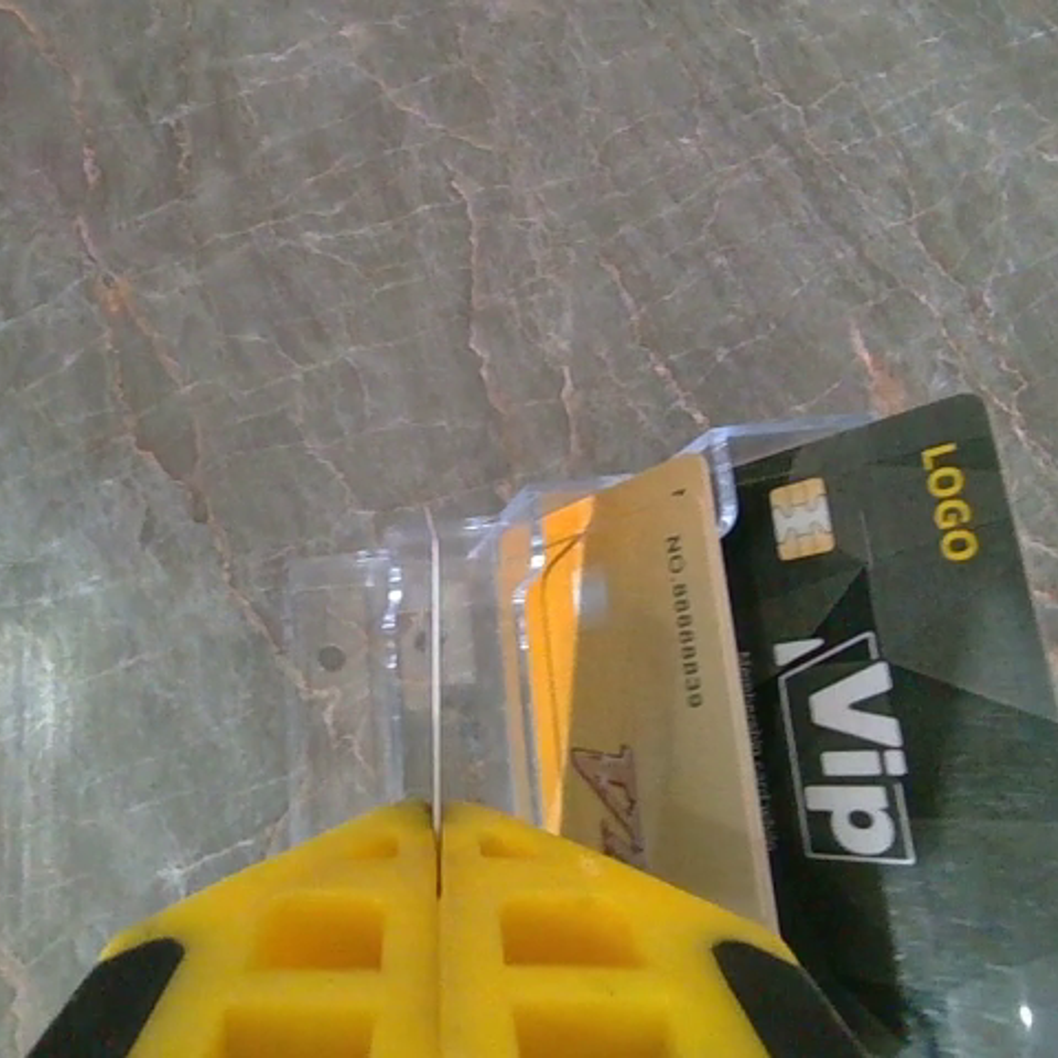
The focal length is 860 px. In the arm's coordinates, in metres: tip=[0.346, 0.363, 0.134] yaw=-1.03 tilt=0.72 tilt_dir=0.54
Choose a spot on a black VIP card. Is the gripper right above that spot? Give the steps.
Black VIP card: pixel (937, 902)
Spot straight below the gripper: (446, 797)
Gap right in the image ≈ 0.060 m
Gap up in the image ≈ -0.008 m
Image right, in the arm's axes = (cos(yaw), sin(yaw)) = (cos(-1.03), sin(-1.03)) = (0.515, -0.857)
Image up, in the arm's axes = (-sin(yaw), cos(yaw)) = (0.857, 0.515)
Move = gap right × image right + gap up × image up = 0.060 × (0.515, -0.857) + (-0.008) × (0.857, 0.515) = (0.024, -0.056) m
New position = tip + move = (0.346, 0.363) + (0.024, -0.056) = (0.370, 0.307) m
Length of the move = √(0.024² + (-0.056)²) = 0.061 m
Lined up (within 0.02 m)? 0.061 ≥ 0.02, so no
